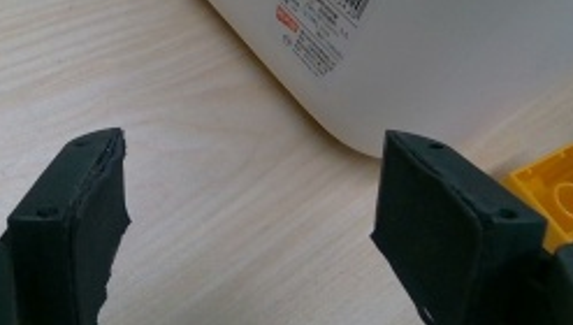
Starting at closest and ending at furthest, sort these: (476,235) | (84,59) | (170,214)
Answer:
(476,235) → (170,214) → (84,59)

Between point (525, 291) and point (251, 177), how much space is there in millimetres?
98

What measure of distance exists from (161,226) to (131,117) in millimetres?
40

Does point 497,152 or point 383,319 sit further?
point 497,152

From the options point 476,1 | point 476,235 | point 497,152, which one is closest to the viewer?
point 476,235

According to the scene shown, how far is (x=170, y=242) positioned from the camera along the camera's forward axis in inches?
5.69

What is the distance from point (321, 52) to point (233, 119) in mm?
43

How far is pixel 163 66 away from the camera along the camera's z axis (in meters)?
0.177

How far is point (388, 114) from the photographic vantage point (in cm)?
14.9

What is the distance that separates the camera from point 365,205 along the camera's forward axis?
0.170 metres

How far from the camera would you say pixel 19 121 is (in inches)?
5.89

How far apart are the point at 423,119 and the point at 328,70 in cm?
3.0

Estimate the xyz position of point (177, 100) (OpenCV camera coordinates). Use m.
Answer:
(-0.038, -0.021, 0.171)

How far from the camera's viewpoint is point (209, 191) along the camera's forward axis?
0.514 ft

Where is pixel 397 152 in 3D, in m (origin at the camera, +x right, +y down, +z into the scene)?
(0.020, -0.002, 0.098)

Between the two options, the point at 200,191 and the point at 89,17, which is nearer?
the point at 200,191

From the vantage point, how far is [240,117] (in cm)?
17.4

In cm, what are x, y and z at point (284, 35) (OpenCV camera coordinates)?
(-0.1, -3.9, 15.5)

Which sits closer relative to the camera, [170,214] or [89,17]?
[170,214]

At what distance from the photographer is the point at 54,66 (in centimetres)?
16.4

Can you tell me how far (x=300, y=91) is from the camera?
0.165m

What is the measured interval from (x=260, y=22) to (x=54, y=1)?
83mm

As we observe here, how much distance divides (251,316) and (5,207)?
0.077 meters
